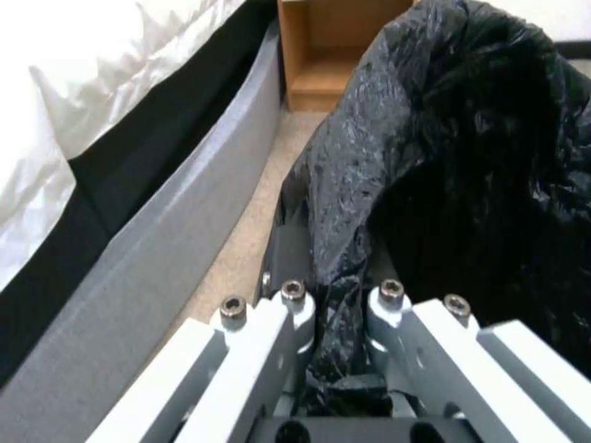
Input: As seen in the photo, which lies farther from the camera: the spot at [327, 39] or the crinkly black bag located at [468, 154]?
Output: The spot at [327, 39].
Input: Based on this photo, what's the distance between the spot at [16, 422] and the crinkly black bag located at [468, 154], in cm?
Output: 55.9 cm.
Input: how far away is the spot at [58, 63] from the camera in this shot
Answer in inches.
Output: 12.8 in.
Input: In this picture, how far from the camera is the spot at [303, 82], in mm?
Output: 1035 mm.
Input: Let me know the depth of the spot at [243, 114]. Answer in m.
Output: 0.734 m.
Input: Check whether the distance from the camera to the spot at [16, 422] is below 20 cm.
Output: Nope.
